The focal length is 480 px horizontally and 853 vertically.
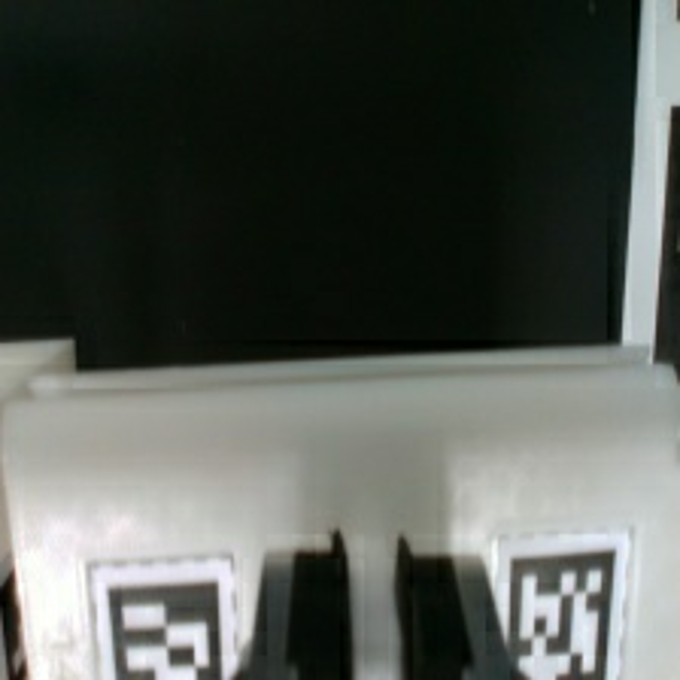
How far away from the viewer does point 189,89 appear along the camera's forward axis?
0.127m

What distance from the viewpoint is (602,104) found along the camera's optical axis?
139 mm

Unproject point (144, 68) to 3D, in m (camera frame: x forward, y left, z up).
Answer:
(0.125, 0.052, 0.039)

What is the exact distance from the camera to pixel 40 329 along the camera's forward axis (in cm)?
13.0

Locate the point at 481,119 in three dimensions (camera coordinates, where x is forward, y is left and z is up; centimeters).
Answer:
(13.6, -3.9, 3.4)

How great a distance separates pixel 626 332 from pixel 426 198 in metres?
0.068

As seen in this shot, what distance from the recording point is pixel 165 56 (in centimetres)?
12.5

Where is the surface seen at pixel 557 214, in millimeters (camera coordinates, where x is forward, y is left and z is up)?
(141, -62, 20)

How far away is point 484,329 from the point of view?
0.143 m

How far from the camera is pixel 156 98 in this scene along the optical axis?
0.415 feet

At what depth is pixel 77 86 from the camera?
0.124 meters

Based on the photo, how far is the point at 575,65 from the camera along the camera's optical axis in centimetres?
13.7

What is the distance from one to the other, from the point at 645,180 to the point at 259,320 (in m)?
0.116

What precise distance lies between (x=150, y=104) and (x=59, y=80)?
23mm

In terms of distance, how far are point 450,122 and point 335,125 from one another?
0.033 metres

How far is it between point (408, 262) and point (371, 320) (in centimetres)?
1.4

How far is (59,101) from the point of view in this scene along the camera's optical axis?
12.4 cm

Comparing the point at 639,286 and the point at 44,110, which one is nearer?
the point at 44,110

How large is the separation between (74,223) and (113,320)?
1.7cm
